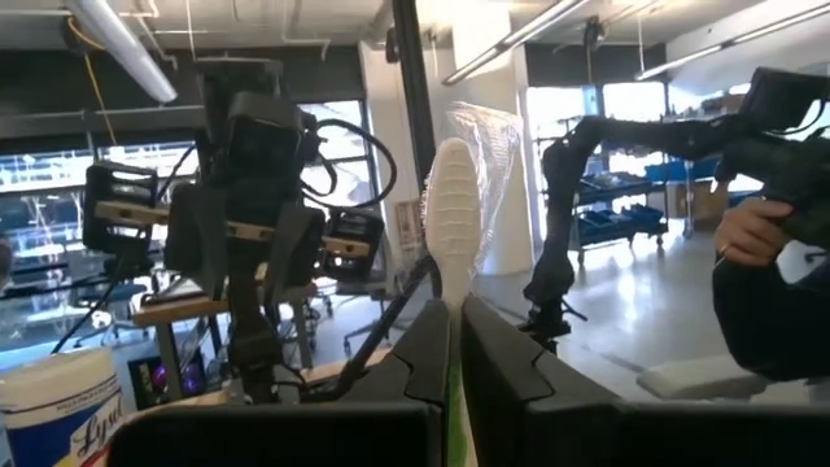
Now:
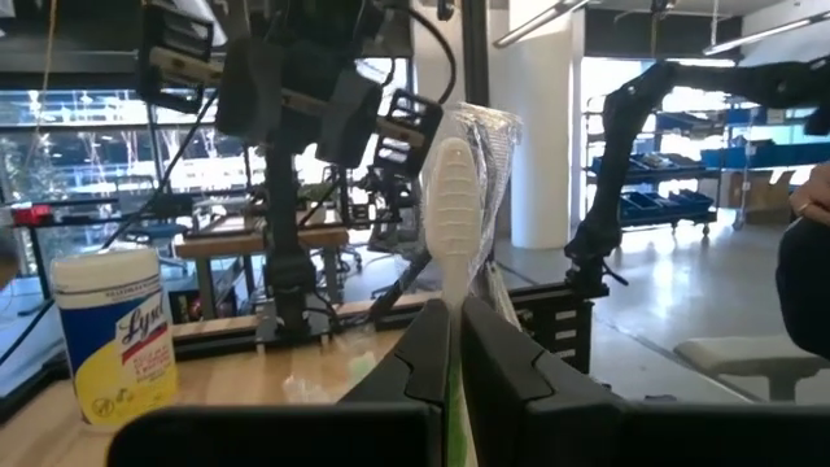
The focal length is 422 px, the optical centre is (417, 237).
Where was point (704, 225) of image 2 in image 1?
[658, 236]
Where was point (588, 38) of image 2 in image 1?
[530, 70]
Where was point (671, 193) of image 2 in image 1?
[623, 209]
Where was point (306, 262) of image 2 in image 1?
[270, 336]
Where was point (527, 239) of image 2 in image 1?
[495, 265]
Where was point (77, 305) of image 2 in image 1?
[25, 423]
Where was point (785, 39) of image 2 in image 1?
[704, 63]
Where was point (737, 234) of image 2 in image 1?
[688, 242]
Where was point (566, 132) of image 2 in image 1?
[519, 161]
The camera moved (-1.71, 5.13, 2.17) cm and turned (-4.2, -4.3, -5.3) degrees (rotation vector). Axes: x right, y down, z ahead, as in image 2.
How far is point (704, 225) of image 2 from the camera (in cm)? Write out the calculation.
Match in image 1: (658, 236)
Lens distortion: small
Without the rotation = (658, 236) rotated by (4.2, 4.3, 5.3) degrees = (703, 229)
Shift in y = 229 - 225 = 4 px, too small to triangulate
Depth by eye ≈ 499.6 cm
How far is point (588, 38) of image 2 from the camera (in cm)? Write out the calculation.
Match in image 1: (530, 70)
Lens distortion: small
Without the rotation = (530, 70) rotated by (4.2, 4.3, 5.3) degrees = (586, 42)
Shift in y = 42 - 38 = 4 px, too small to triangulate
Depth by eye ≈ 501.8 cm
